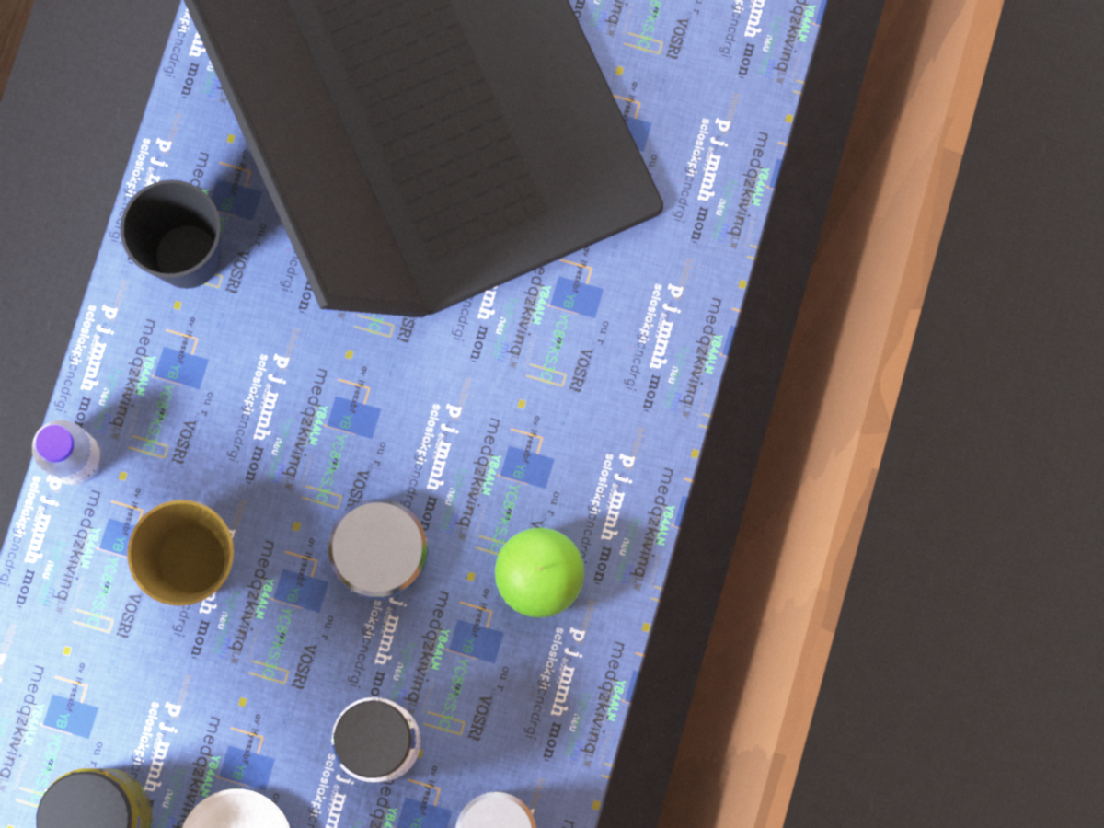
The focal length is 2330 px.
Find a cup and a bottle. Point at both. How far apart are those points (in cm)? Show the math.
Cup: pixel (179, 553), depth ~ 202.7 cm
Bottle: pixel (67, 453), depth ~ 194.4 cm
Gap in the image plane ~ 12.0 cm
Depth gap = 202.7 - 194.4 = 8.3 cm
Straight-line distance = sqrt(gap in the image plane**2 + depth gap**2) = sqrt(12.0**2 + 8.3**2) = 14.6 cm
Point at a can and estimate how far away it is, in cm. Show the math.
Location: (378, 548)
Opposite edges: (328, 548), (427, 548)
Apparent size = 427 - 328 = 99 px
Actual size ~ 8.4 cm
Distance = focal length * actual size / apparent size = 2330 * 8.4 / 99 = 197.7 cm
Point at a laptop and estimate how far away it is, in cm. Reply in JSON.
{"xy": [426, 141], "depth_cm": 207.8}
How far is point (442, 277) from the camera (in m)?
2.060
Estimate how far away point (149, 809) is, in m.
1.979
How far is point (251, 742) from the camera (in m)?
2.007
